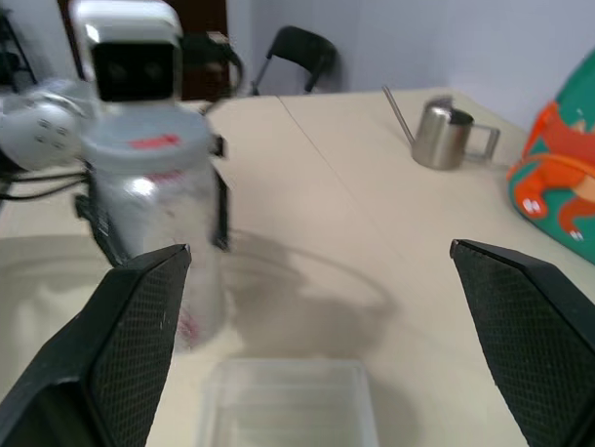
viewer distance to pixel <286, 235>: 423 mm
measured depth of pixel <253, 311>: 338 mm
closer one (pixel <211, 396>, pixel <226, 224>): pixel <226, 224>
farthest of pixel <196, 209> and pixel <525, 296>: pixel <196, 209>
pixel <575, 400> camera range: 61 mm
